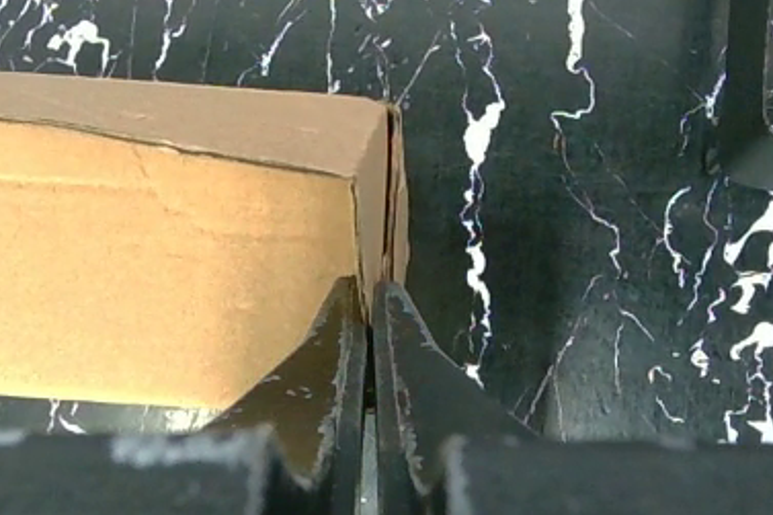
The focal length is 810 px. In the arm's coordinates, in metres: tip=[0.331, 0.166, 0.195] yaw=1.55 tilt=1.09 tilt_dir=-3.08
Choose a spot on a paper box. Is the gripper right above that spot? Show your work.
Paper box: pixel (44, 236)
Where the gripper would land: (445, 339)
Error right in the image: about -0.062 m
Error up in the image: about 0.013 m
Image right, in the arm's axes = (cos(yaw), sin(yaw)) = (cos(1.55), sin(1.55)) = (0.021, 1.000)
Image up, in the arm's axes = (-sin(yaw), cos(yaw)) = (-1.000, 0.021)
Move = error right * image right + error up * image up = -0.062 * (0.021, 1.000) + 0.013 * (-1.000, 0.021) = (-0.014, -0.062) m
Target = tip + move = (0.331, 0.166) + (-0.014, -0.062) = (0.317, 0.104) m
Distance to move = sqrt((-0.014)^2 + (-0.062)^2) = 0.064 m
Lined up (within 0.02 m)? 0.064 >= 0.02, so no
